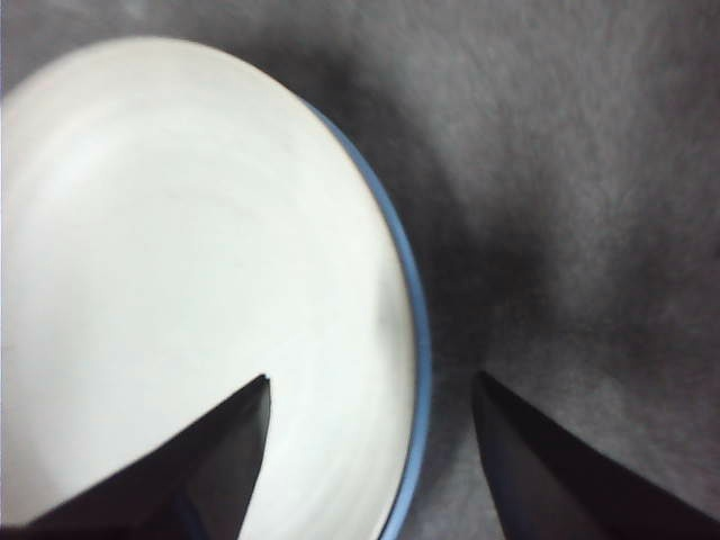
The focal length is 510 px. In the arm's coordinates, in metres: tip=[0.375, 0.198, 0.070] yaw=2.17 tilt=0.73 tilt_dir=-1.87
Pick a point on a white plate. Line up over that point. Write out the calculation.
White plate: pixel (192, 271)
Going straight down, the gripper lands at: (402, 387)
Offset right in the image ≈ -0.087 m
Offset up in the image ≈ 0.039 m
Image right, in the arm's axes = (cos(yaw), sin(yaw)) = (cos(2.17), sin(2.17)) = (-0.564, 0.826)
Image up, in the arm's axes = (-sin(yaw), cos(yaw)) = (-0.826, -0.564)
Move = offset right · image right + offset up · image up = -0.087 · (-0.564, 0.826) + 0.039 · (-0.826, -0.564) = (0.017, -0.094) m
Goal = tip + move = (0.375, 0.198) + (0.017, -0.094) = (0.392, 0.104) m
Distance to move = √(0.017² + (-0.094)²) = 0.096 m
Already lined up (within 0.02 m)? 0.096 ≥ 0.02, so no
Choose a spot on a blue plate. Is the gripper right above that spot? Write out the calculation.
Blue plate: pixel (419, 339)
Going straight down, the gripper lands at: (402, 387)
Offset right in the image ≈ 0.006 m
Offset up in the image ≈ 0.013 m
Image right, in the arm's axes = (cos(yaw), sin(yaw)) = (cos(2.17), sin(2.17)) = (-0.564, 0.826)
Image up, in the arm's axes = (-sin(yaw), cos(yaw)) = (-0.826, -0.564)
Move = offset right · image right + offset up · image up = 0.006 · (-0.564, 0.826) + 0.013 · (-0.826, -0.564) = (-0.014, -0.002) m
Goal = tip + move = (0.375, 0.198) + (-0.014, -0.002) = (0.361, 0.196) m
Distance to move = √((-0.014)² + (-0.002)²) = 0.014 m
Lined up (within 0.02 m)? 0.014 < 0.02, so yes
